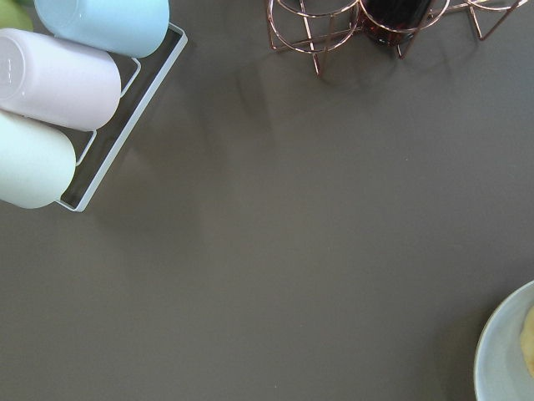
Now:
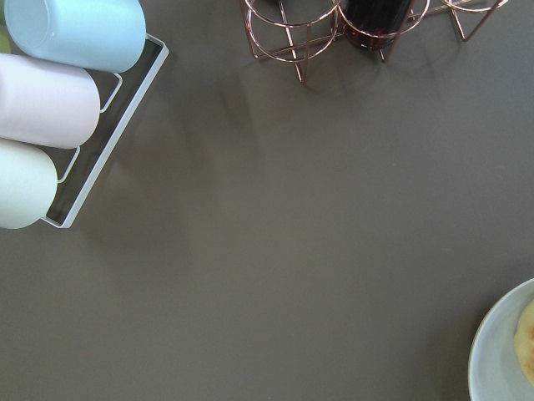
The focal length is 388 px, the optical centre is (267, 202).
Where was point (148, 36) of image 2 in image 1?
[169, 23]
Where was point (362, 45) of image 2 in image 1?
[380, 40]
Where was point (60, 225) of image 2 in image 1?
[74, 208]
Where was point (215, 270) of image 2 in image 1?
[226, 258]
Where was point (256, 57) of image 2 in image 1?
[274, 48]
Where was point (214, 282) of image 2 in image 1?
[225, 270]
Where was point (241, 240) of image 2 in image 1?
[253, 229]
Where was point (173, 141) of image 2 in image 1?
[188, 129]
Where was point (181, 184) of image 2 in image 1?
[195, 171]
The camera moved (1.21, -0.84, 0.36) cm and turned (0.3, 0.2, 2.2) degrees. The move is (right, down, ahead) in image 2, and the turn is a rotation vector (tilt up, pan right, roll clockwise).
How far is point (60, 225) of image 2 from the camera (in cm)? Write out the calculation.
Same point in image 1: (74, 208)
Lens distortion: small
Corrected for the turn = (74, 208) rotated by (-0.3, -0.2, -2.2) degrees = (73, 217)
Shift in x = 73 - 60 = 13 px
Pixels from centre = 73 - 267 = -194 px
Depth = (focal length * move right - pixels from centre * move ahead) / shift = (388 * 1.21 - (-194) * 0.36) / 13 = (469.48 - (-69.84)) / 13 = 539.32 / 13 = 41.5 cm
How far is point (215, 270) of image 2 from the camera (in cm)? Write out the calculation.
Same point in image 1: (226, 258)
Lens distortion: small
Corrected for the turn = (226, 258) rotated by (-0.3, -0.2, -2.2) degrees = (227, 262)
Shift in x = 227 - 215 = 12 px
Pixels from centre = 227 - 267 = -40 px
Depth = (focal length * move right - pixels from centre * move ahead) / shift = (388 * 1.21 - (-40) * 0.36) / 12 = (469.48 - (-14.4)) / 12 = 483.88 / 12 = 40.3 cm
